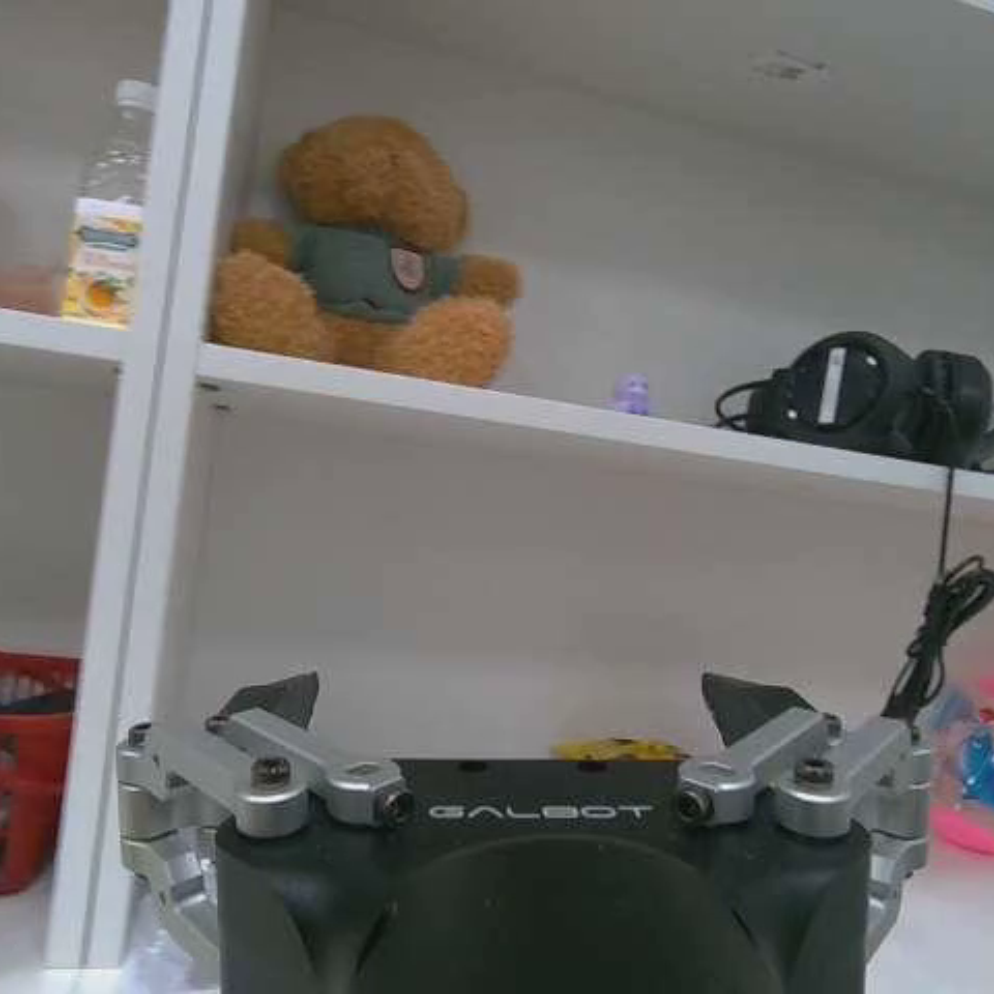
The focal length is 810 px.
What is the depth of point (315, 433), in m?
0.696
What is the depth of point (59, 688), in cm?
63.0
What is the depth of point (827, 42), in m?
0.632
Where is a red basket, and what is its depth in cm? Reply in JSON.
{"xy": [11, 754], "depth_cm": 48.8}
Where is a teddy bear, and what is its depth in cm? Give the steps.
Pixel: (361, 284)
Edge pixels: (245, 221), (515, 266)
Size in pixels = sqrt((515 - 245)^2 + (266 - 221)^2) = 274 px
Physical size: about 20.5 cm
Depth = focal length * physical size / size in pixels = 810 * 20.5 / 274 = 60.6 cm
